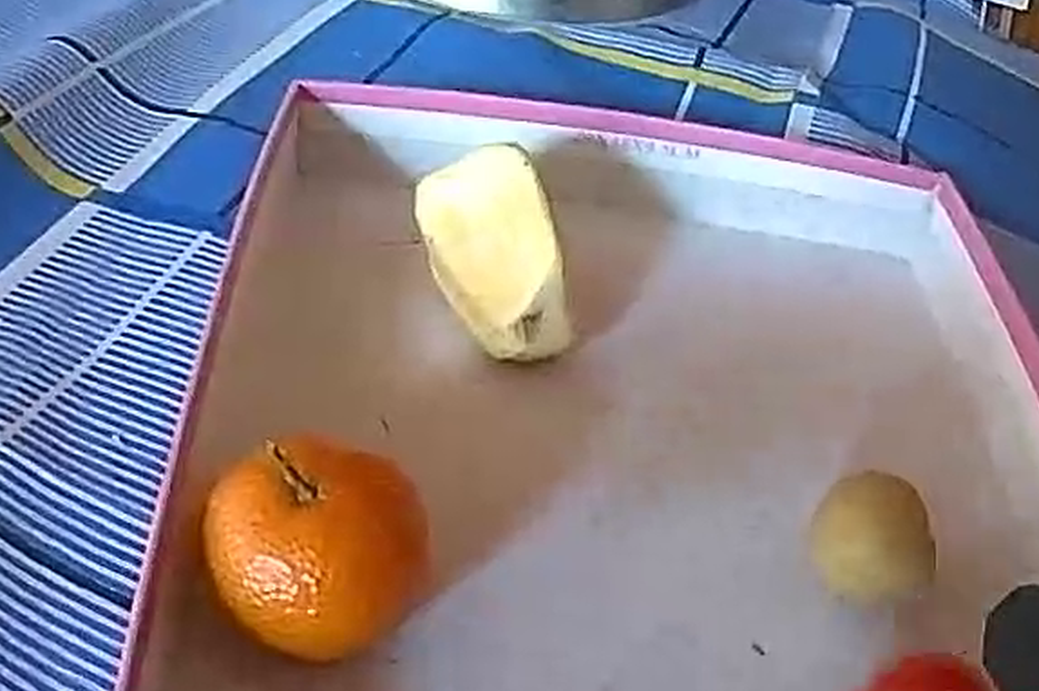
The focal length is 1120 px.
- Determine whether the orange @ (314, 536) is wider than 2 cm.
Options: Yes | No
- Yes
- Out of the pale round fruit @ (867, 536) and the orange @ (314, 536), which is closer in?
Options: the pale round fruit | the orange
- the orange
